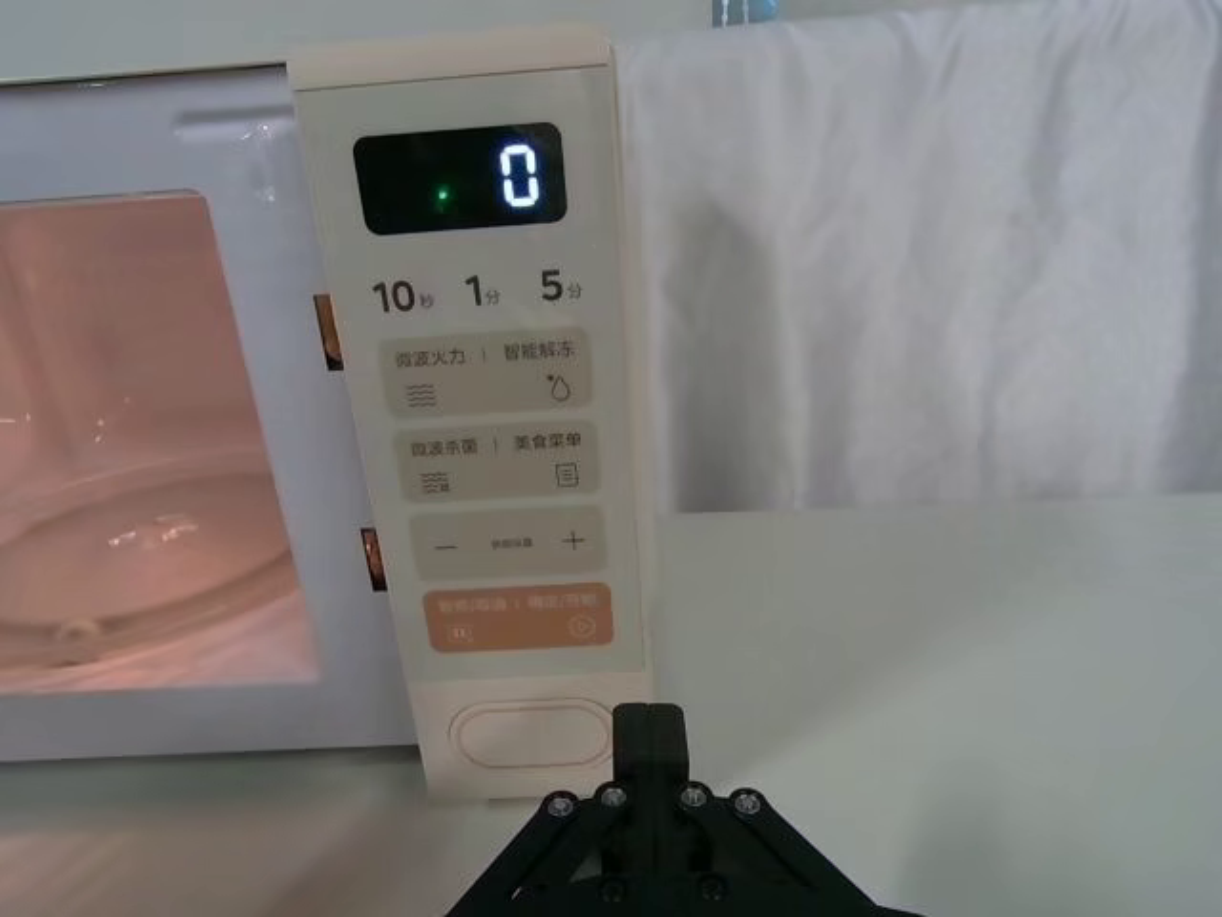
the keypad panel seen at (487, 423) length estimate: 17.3 centimeters.
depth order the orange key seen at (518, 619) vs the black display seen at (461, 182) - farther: The orange key.
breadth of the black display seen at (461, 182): 2.4 centimeters.
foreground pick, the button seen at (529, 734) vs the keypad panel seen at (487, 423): The keypad panel.
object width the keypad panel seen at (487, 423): 8.0 centimeters.
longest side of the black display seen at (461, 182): 5.3 centimeters.
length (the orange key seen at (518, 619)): 5.8 centimeters.
